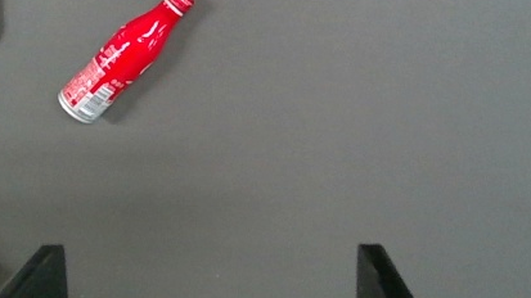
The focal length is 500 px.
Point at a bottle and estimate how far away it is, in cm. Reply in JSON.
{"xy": [130, 52], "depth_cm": 53.7}
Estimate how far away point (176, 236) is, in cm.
61.6
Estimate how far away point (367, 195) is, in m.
0.598
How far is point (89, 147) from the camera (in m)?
0.608
